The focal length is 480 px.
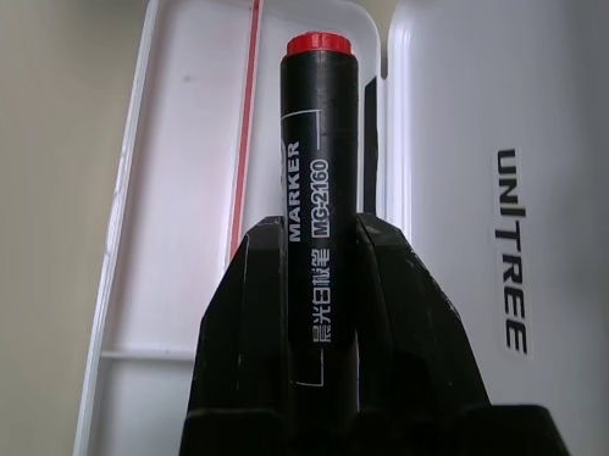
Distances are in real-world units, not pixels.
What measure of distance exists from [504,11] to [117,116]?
125 millimetres

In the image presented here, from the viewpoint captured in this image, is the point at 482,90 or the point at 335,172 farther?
the point at 482,90

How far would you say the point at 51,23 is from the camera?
0.518 feet

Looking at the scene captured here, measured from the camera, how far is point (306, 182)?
0.11 metres

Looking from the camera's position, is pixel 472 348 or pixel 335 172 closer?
pixel 335 172

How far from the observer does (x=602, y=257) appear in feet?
0.32

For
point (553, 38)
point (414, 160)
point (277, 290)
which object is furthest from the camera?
point (414, 160)

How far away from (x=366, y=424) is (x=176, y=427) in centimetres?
10.0

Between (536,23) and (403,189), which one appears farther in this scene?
(403,189)

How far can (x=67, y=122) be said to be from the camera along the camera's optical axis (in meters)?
0.15

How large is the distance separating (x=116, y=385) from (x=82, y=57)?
0.358ft

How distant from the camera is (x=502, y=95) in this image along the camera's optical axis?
0.435ft

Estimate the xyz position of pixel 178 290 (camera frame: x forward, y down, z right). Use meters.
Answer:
(0.151, 0.020, -0.040)

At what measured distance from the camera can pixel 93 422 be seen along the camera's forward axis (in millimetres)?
138

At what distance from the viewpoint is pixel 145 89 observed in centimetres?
16.3

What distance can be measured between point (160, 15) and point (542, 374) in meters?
0.17

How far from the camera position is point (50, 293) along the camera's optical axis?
0.467ft

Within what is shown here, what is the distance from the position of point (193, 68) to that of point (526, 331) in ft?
0.44

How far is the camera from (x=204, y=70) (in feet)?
0.56

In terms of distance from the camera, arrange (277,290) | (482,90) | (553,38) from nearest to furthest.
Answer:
(277,290) → (553,38) → (482,90)

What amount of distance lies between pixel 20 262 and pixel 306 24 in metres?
0.13

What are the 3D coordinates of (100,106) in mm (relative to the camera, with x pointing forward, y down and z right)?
(158, -41, -69)

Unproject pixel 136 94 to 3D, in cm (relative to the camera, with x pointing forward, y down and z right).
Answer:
(16.2, -4.6, -5.8)
